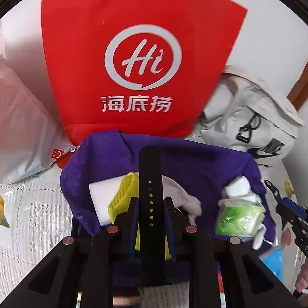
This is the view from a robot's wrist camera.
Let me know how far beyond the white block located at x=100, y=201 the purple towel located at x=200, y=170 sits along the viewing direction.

9.9 centimeters.

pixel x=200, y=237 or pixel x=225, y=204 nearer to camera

Pixel x=200, y=237.

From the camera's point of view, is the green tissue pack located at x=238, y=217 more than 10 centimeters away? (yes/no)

Yes.

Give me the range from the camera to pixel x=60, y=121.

21.0 centimeters.

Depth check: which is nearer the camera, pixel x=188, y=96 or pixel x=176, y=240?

Pixel x=176, y=240.

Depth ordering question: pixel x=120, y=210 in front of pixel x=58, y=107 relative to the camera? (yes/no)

Yes.

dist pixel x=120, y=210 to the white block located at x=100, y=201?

4.4 centimeters.

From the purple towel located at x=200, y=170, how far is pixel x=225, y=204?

8.5 centimeters.

